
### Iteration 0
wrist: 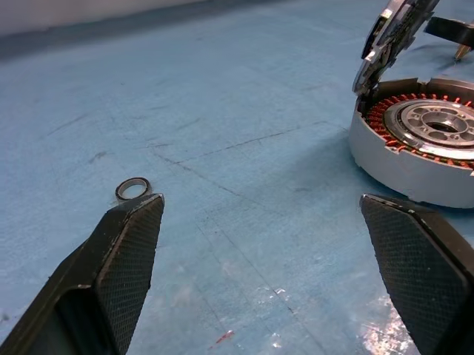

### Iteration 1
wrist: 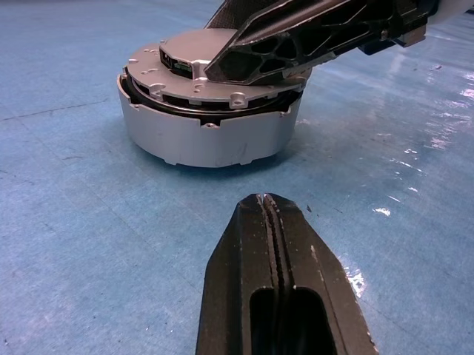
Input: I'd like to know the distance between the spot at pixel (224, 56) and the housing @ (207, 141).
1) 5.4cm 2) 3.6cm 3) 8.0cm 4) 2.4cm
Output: 2
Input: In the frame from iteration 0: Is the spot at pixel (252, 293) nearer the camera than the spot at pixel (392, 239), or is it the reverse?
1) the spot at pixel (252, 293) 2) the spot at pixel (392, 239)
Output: 2
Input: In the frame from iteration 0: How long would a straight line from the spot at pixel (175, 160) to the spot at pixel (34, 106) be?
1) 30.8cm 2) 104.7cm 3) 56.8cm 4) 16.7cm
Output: 4
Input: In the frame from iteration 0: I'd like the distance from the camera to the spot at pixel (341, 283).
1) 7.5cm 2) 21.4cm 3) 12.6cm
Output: 3
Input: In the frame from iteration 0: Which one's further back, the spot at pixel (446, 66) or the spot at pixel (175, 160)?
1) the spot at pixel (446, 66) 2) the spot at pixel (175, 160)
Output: 1
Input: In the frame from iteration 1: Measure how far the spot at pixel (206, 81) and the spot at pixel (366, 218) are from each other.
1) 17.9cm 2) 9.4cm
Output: 2
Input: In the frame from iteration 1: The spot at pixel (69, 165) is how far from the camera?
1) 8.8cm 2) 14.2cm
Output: 2
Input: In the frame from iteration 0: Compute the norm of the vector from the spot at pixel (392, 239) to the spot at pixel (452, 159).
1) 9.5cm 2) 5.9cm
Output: 1
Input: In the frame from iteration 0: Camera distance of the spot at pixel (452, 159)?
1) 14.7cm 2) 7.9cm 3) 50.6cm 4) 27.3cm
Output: 1
